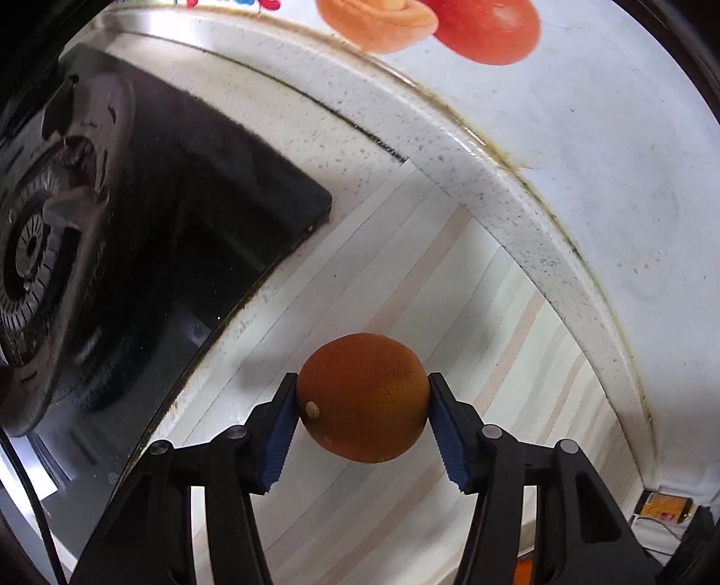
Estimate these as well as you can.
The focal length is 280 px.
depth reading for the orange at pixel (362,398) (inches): 4
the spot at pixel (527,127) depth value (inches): 4
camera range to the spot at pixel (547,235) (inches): 6
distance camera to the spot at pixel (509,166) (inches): 5
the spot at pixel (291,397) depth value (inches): 4
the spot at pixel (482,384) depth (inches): 7
